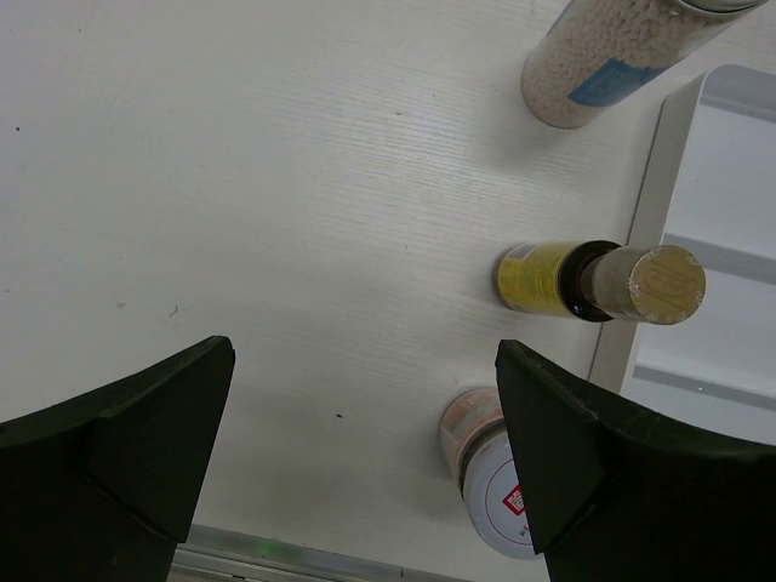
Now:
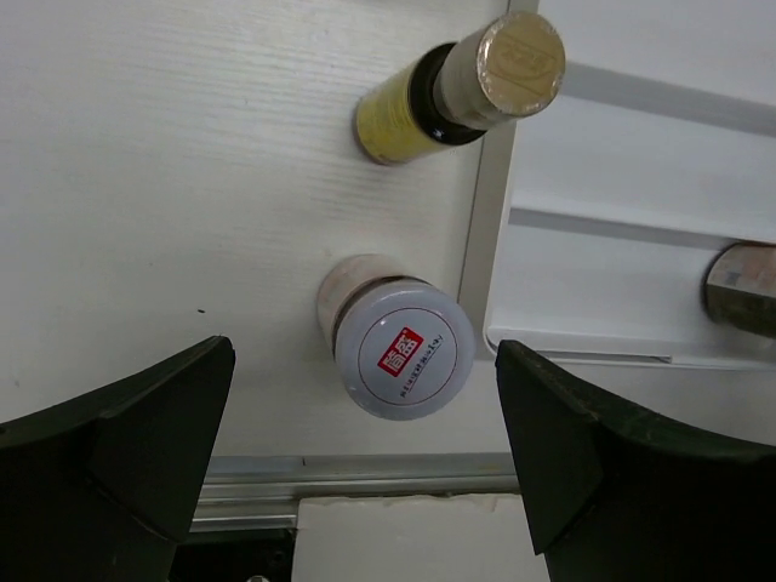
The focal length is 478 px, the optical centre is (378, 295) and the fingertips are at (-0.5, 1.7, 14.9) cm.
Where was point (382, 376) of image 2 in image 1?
[505, 512]
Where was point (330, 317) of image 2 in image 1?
[459, 444]
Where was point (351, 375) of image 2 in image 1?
[477, 506]
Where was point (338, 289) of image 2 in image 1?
[466, 418]
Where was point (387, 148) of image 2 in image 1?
[524, 303]
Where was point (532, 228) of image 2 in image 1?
[655, 382]
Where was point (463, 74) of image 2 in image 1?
[616, 278]
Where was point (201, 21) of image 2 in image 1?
[382, 185]
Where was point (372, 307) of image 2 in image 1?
[505, 447]
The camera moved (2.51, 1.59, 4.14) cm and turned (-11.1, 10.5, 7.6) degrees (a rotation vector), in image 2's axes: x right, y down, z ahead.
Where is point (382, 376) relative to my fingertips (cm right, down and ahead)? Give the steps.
In image 1: (505, 512)
Lens distortion: small
Corrected for the turn = (505, 512) rotated by (11.1, -10.5, -7.6) degrees = (429, 392)
Parallax in x = 429 - 382 = 47 px
Pixels from centre = 429 - 378 = 51 px
Depth = (focal length * move right - pixels from centre * move ahead) / parallax = (478 * 2.51 - 51 * 4.14) / 47 = (1199.78 - 211.14) / 47 = 988.64 / 47 = 21.0 cm
Right of the camera = (x - centre x) * depth / focal length = (382 - 378) * 21.0 / 478 = 0.2 cm
Down from the camera = (y - centre y) * depth / focal length = (376 - 295) * 21.0 / 478 = 3.6 cm
Offset = (right, down, depth) - fingertips = (0.2, 3.6, 21.0) - (-0.5, 1.7, 14.9) = (0.7, 1.9, 6.1) cm
Would closing now pinch that exact spot? no
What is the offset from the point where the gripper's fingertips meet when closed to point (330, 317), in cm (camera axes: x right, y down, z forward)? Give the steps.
In image 1: (459, 444)
Lens distortion: small
Corrected for the turn = (459, 444) rotated by (11.1, -10.5, -7.6) degrees = (381, 340)
Parallax in x = 381 - 330 = 51 px
Pixels from centre = 381 - 378 = 3 px
Depth = (focal length * move right - pixels from centre * move ahead) / parallax = (478 * 2.51 - 3 * 4.14) / 51 = (1199.78 - 12.42) / 51 = 1187.36 / 51 = 23.3 cm
Right of the camera = (x - centre x) * depth / focal length = (330 - 378) * 23.3 / 478 = -2.3 cm
Down from the camera = (y - centre y) * depth / focal length = (317 - 295) * 23.3 / 478 = 1.1 cm
Offset = (right, down, depth) - fingertips = (-2.3, 1.1, 23.3) - (-0.5, 1.7, 14.9) = (-1.8, -0.6, 8.4) cm
Would closing now pinch that exact spot? no
